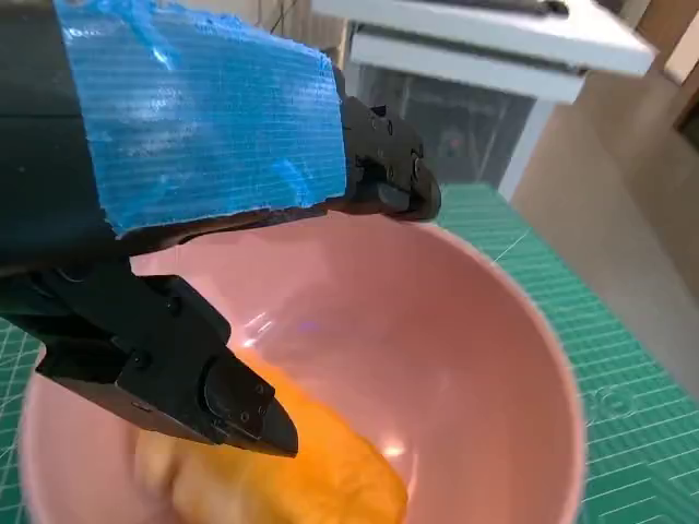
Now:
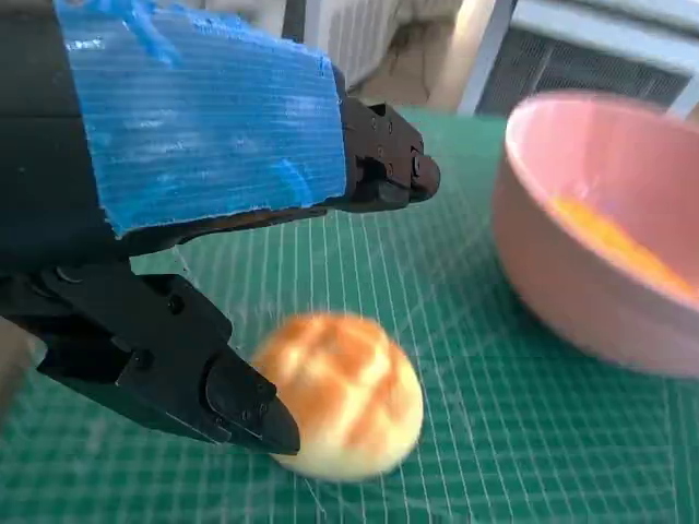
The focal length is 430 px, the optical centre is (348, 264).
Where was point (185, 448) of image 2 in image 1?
out of view
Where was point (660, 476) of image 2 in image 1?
out of view
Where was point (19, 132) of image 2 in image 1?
on the gripper
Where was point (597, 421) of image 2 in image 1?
out of view
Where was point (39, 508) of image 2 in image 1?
out of view
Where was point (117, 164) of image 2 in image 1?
on the gripper
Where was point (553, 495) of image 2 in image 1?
out of view
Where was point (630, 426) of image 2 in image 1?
out of view
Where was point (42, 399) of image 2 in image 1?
out of view
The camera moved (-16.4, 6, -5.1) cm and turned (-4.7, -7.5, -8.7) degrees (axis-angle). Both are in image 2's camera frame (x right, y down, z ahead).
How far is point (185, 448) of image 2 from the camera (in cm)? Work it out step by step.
Same point in image 1: out of view, so can't triangulate
Depth by eye ≈ 18.4 cm
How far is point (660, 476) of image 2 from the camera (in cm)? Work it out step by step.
Same point in image 1: out of view, so can't triangulate
Depth by eye ≈ 21.0 cm
